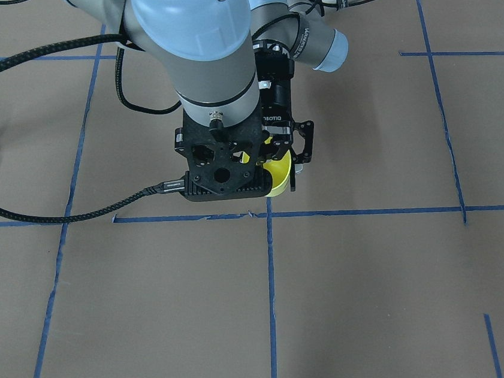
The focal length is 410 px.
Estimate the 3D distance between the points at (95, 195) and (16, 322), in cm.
25.7
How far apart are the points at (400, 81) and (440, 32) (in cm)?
19.9
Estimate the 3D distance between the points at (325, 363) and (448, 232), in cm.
35.3
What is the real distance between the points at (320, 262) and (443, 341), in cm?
26.2
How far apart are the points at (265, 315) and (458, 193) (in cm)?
47.0
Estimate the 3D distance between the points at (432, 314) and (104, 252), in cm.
62.9
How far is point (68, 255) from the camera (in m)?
0.785
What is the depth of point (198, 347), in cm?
73.0
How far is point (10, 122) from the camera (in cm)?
89.2
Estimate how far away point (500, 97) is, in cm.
97.4
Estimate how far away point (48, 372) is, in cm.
70.4
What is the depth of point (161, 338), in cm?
73.3
